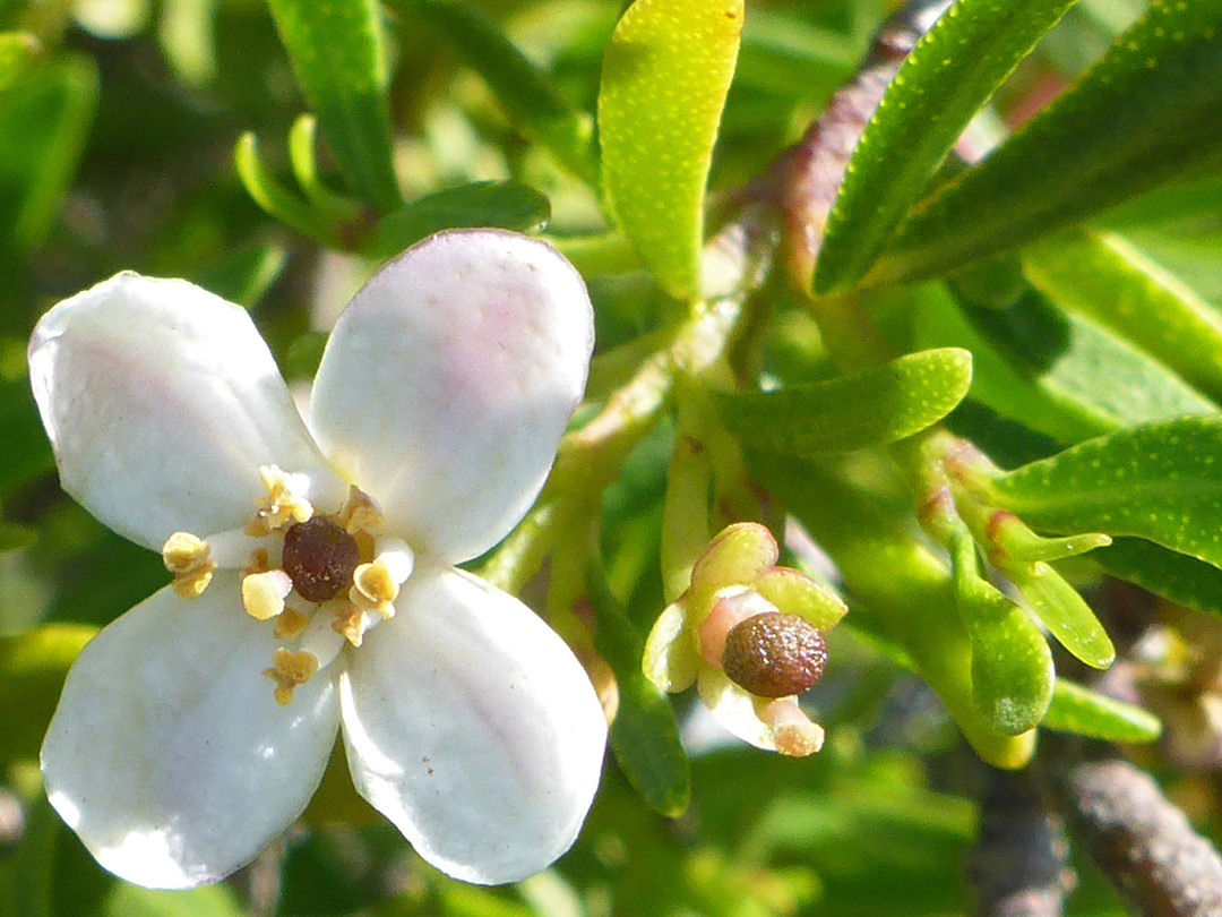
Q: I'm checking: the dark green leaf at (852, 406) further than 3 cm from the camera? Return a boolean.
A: true
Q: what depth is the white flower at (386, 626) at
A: 4.5 cm
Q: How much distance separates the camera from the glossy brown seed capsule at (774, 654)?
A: 4.0 cm
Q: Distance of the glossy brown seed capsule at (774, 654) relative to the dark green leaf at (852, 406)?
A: 0.6 cm
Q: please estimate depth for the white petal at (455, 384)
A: 4.3 cm
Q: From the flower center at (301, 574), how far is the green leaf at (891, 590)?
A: 1.2 cm
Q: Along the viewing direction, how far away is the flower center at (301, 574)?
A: 4.5 cm
